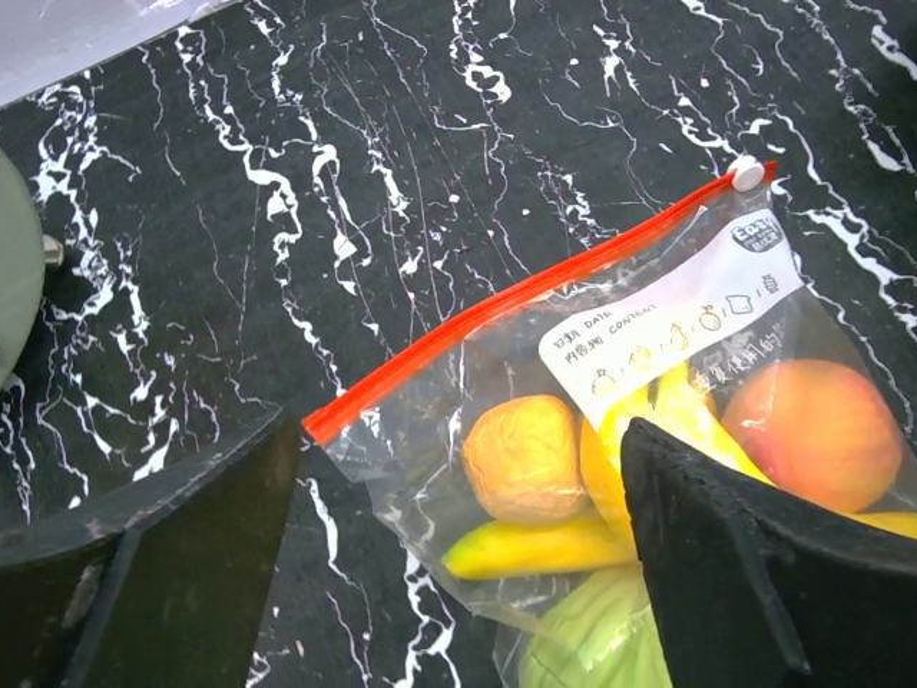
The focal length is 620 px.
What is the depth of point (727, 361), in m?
0.253
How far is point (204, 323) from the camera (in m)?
0.405
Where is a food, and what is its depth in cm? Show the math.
Pixel: (811, 423)
Endpoints: (759, 370), (883, 493)
Apparent size = √((883 − 759)² + (493 − 370)²) = 175 px
Physical size ≈ 7.2 cm
Depth = focal length × physical size ÷ apparent size = 620 × 7.2 ÷ 175 = 25.5 cm
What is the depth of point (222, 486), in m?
0.108
